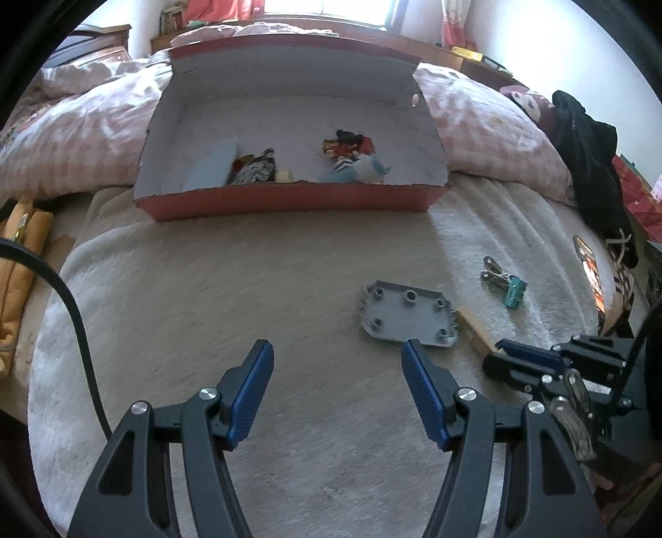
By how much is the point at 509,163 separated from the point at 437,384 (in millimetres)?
389

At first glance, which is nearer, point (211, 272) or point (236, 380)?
point (236, 380)

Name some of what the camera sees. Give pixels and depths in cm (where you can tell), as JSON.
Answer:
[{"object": "notched wooden block", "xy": [474, 327], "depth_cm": 15.5}, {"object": "red cardboard box", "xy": [290, 203], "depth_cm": 20.0}, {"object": "metal clamp", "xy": [507, 286], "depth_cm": 19.2}, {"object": "phone", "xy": [590, 273]}, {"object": "grey plastic plate", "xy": [408, 317], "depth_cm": 16.1}, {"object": "pale towel", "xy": [248, 290], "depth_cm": 16.4}]

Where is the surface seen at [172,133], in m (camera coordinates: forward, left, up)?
(0.200, 0.178, 0.157)

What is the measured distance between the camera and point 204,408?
0.215 ft

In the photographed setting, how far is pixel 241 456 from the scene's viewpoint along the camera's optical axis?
102 millimetres

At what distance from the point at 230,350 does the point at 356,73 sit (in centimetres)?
30.2

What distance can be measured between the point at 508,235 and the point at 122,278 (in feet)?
1.288

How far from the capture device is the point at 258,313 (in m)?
0.155

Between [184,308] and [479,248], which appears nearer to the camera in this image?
[184,308]

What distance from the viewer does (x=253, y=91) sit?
22.8 cm

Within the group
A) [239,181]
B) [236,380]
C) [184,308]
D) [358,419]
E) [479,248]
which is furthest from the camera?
[479,248]

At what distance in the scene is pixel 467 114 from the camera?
290mm

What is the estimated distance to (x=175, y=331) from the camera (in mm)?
138

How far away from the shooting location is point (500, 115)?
1.060 feet

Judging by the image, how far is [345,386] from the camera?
0.135 meters

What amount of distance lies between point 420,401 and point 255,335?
10.3 centimetres

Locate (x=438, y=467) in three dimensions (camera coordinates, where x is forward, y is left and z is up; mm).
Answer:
(108, -59, -110)
